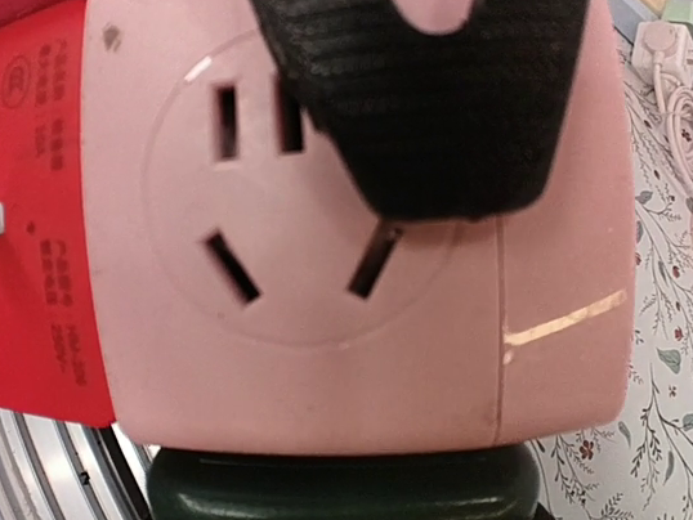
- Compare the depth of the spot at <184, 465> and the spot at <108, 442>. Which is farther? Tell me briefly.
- Farther: the spot at <108, 442>
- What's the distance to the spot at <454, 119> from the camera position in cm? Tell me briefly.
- Depth: 3.4 cm.
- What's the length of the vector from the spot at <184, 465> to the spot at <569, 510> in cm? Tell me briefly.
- Around 29.6 cm.
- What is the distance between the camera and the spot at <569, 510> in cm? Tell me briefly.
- It's about 24.2 cm away.
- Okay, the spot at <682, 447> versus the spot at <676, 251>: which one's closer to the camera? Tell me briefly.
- The spot at <682, 447> is nearer the lens.
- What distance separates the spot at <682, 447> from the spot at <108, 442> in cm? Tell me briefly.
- About 42.5 cm, straight-line.
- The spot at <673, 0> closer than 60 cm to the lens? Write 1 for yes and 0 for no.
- 1
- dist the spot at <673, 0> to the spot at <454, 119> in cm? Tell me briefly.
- I'd say 53.6 cm.
